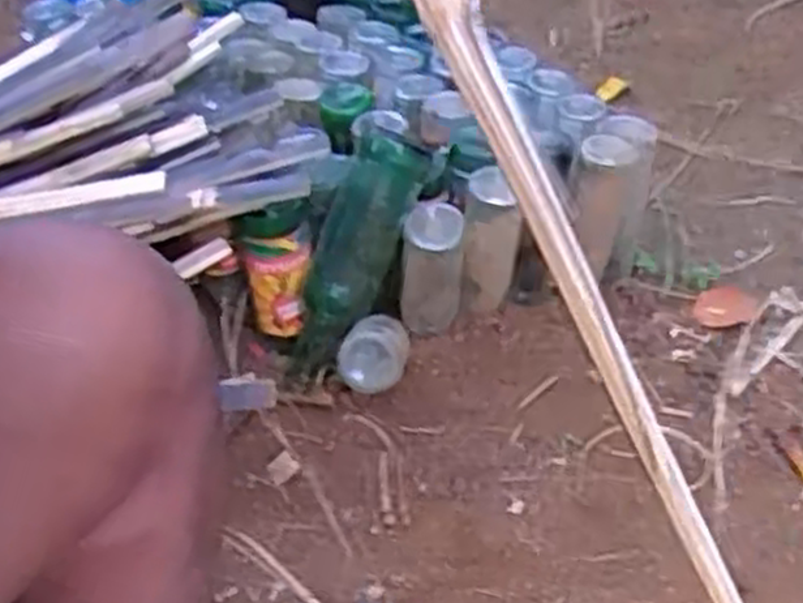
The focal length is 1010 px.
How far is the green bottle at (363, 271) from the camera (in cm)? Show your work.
Endpoints: (399, 134), (304, 385)
Physical size: about 26.6 cm
Apparent size = sqrt((399 - 304)^2 + (385 - 134)^2) = 268 px
Depth = focal length * physical size / apparent size = 1010 * 26.6 / 268 = 100.2 cm
